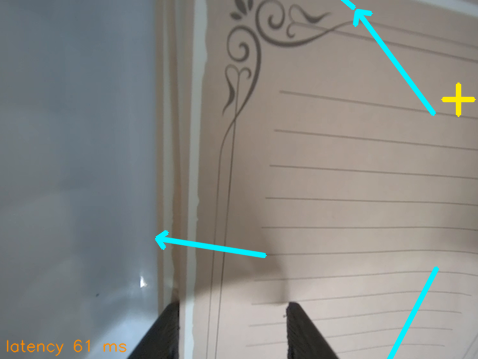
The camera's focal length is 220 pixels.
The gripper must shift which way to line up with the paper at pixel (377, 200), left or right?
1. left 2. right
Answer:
2
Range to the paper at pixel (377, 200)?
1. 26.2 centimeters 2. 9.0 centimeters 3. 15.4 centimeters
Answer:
2
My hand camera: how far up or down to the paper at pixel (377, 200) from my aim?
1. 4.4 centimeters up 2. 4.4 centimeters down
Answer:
1
